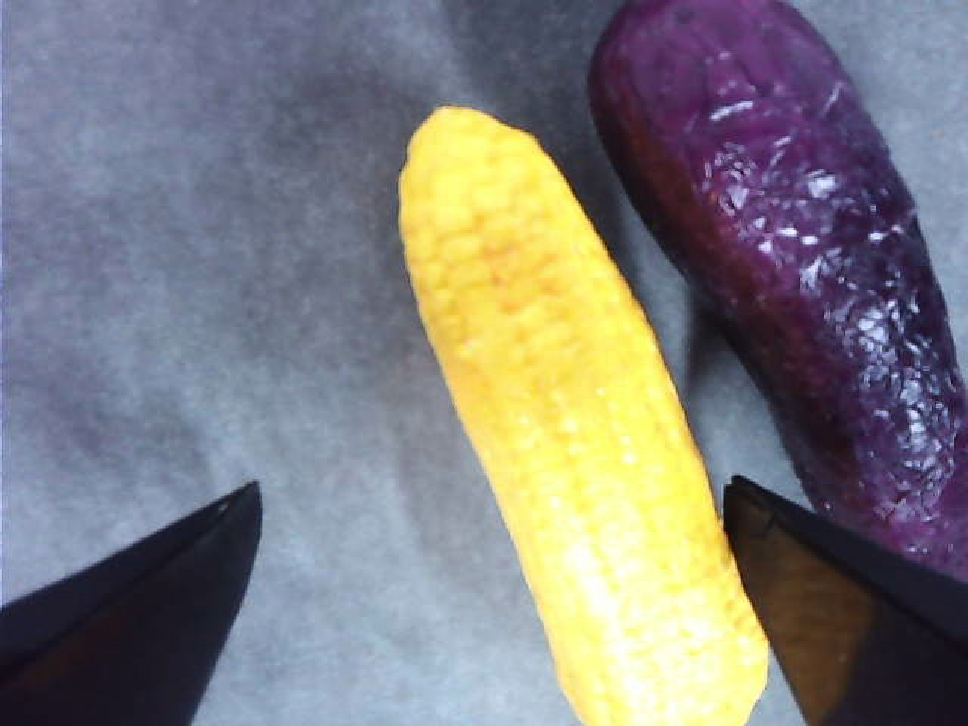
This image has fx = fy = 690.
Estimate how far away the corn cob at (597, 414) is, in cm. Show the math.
True size ≈ 3.6 cm
Edge pixels: (480, 459), (674, 385)
Apparent size = √((674 − 480)² + (459 − 385)²) = 208 px
Distance = focal length × true size / apparent size = 690 × 3.6 / 208 = 11.9 cm
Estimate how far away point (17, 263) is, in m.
0.133
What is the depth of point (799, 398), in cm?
12.7
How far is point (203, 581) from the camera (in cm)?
9.5
